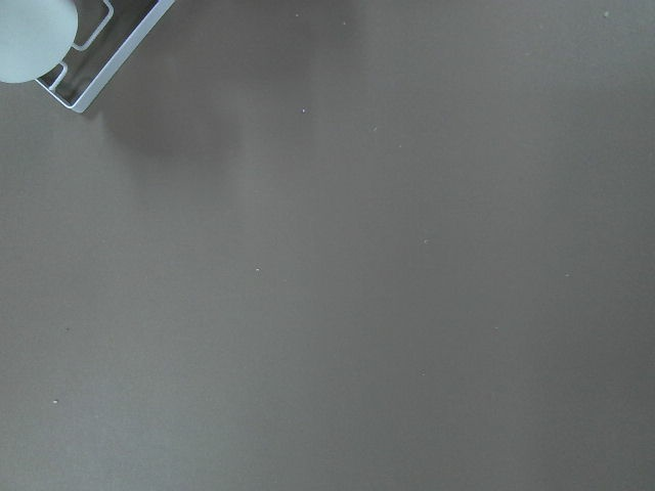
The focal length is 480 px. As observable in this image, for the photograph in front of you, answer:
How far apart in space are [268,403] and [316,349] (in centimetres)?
5.9

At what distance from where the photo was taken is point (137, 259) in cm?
39.2

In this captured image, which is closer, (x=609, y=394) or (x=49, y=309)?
(x=609, y=394)

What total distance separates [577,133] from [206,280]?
31.5 cm

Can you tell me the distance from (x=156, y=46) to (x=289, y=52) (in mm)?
110

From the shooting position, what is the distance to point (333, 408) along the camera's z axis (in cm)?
38.2

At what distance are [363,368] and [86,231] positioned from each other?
0.835ft

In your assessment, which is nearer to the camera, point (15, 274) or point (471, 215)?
point (471, 215)

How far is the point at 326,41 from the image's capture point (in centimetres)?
38.1

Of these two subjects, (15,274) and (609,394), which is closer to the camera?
(609,394)

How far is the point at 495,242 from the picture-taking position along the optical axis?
373 mm

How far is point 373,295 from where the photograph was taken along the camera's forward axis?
0.38 m

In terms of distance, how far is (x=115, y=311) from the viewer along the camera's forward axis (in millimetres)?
393

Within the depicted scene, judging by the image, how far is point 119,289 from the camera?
0.39m

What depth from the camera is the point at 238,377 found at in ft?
1.27

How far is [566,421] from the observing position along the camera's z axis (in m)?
0.37

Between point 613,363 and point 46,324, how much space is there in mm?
458

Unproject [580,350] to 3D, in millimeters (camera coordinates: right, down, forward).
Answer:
(196, 79, 369)

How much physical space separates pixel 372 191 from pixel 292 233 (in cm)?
7.2

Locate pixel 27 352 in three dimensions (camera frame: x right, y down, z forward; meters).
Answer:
(-0.253, 0.088, 0.399)

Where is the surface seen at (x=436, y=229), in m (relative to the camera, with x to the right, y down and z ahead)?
(0.086, -0.015, 0.376)
